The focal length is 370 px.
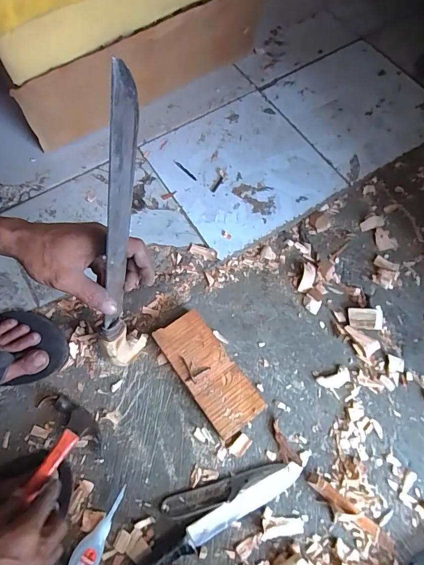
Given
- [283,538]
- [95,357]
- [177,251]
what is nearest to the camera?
[283,538]

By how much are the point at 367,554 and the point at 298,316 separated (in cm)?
30.8

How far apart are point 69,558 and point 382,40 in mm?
1116

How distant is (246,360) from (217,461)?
146 millimetres

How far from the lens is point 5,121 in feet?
2.284

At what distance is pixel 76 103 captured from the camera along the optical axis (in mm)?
580

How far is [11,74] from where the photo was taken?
50.2cm

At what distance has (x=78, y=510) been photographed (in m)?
0.501

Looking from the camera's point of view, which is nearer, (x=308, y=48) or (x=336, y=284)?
(x=336, y=284)

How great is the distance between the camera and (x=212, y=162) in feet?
2.276

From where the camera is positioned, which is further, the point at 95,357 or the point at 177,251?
the point at 177,251

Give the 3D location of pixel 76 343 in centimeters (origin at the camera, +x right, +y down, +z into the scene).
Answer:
(-21.6, 9.5, 57.3)

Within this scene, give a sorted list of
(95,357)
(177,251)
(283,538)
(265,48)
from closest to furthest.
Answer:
(283,538) → (95,357) → (177,251) → (265,48)

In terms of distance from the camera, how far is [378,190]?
0.712 m

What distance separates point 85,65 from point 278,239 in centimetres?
43.8

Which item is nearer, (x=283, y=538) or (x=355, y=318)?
(x=283, y=538)

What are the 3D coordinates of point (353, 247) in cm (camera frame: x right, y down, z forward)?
(24.4, -6.5, 66.5)

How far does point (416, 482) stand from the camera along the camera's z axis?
54.5 centimetres

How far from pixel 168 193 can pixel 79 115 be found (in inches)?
8.11

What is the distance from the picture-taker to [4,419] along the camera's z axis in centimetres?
53.7

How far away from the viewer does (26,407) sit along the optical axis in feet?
1.781

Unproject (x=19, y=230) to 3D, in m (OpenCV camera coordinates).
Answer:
(-0.192, -0.052, 0.344)

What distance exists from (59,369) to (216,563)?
0.329m
